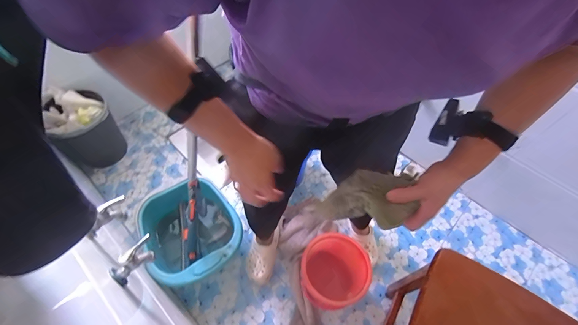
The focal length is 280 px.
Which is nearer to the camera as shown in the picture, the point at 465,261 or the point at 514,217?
the point at 465,261

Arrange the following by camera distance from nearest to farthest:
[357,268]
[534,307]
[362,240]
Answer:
[534,307] → [357,268] → [362,240]

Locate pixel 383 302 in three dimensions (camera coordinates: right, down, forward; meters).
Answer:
(0.343, 0.510, 1.010)

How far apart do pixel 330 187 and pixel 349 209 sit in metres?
0.75

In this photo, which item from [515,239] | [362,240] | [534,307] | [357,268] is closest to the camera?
[534,307]

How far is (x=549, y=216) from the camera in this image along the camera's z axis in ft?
3.85

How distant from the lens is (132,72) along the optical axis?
285mm

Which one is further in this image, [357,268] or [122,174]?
[122,174]

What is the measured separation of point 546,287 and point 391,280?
0.60 metres

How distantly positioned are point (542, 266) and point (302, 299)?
0.98 meters

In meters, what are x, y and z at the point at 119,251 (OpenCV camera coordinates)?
(-0.654, 0.344, 1.072)

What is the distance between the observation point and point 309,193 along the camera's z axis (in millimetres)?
1249

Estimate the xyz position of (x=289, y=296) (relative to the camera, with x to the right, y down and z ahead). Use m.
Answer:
(0.003, 0.489, 1.007)

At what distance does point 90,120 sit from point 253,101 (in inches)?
36.32

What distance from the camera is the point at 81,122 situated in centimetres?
105.7

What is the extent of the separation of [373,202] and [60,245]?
0.39 m

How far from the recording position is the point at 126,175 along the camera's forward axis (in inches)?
48.94

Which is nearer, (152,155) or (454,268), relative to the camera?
(454,268)

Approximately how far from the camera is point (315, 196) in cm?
121.0

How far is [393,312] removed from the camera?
2.806 feet

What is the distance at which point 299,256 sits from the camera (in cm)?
103.8

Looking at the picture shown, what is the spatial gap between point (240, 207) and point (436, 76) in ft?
3.41

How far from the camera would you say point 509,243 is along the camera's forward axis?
115.8cm
